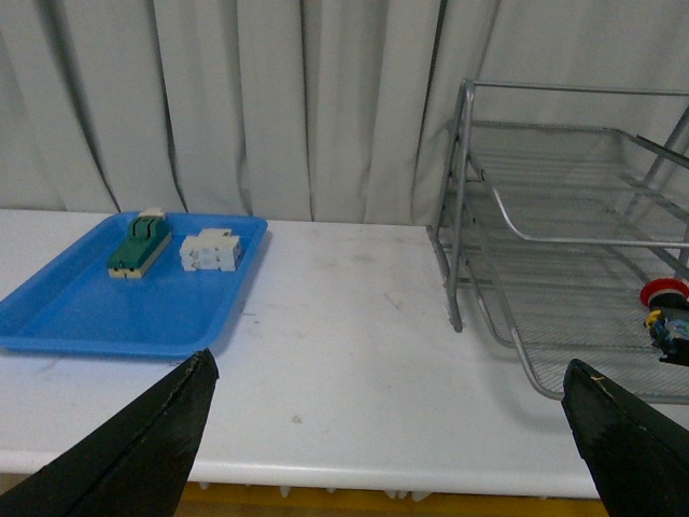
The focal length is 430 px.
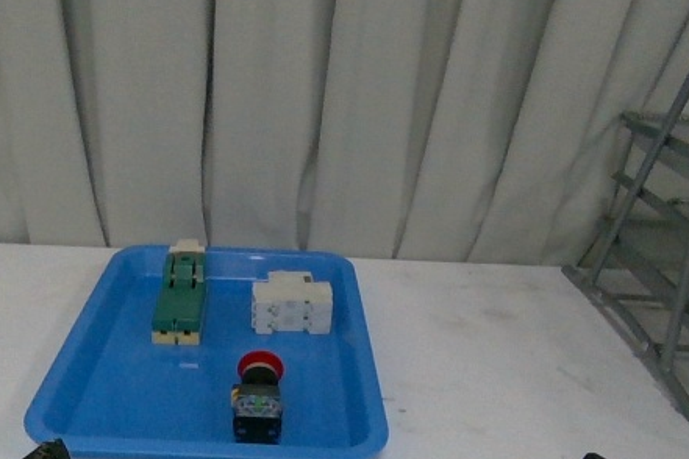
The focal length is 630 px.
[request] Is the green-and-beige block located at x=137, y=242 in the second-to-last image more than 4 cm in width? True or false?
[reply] true
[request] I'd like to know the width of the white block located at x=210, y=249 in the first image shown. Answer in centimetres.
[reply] Close to 8.4 cm.
